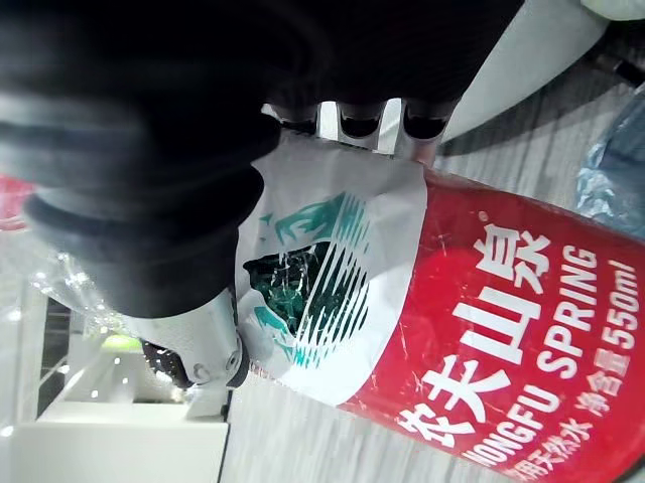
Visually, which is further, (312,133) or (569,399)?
(312,133)

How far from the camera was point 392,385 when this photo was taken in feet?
0.250

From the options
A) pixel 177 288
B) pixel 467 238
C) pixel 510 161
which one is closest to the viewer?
pixel 177 288

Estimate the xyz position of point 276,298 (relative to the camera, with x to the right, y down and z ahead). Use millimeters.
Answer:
(-11, 13, 83)

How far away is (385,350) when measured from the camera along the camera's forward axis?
0.249 ft

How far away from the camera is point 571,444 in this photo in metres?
0.072

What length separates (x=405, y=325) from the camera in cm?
7.5

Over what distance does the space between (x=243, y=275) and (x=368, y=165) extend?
0.159ft

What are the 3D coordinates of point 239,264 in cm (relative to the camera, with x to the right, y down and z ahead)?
(-2.2, 0.4, 8.6)

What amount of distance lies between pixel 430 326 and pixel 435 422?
0.029 meters

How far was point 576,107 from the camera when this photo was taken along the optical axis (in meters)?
0.538

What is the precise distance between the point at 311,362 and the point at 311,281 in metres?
0.023

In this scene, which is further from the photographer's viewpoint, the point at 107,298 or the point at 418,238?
the point at 418,238

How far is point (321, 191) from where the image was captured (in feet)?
0.280

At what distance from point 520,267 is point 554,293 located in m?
0.010

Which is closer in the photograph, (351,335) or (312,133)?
(351,335)

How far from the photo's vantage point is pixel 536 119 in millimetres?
614

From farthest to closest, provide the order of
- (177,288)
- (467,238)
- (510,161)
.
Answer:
(510,161) → (467,238) → (177,288)

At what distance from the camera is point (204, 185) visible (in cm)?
5.3

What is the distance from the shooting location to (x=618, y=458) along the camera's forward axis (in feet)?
0.233

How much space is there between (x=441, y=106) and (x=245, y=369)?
95mm

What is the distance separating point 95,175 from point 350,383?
72 millimetres

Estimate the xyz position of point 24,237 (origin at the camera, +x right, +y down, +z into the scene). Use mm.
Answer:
(-95, -4, 98)
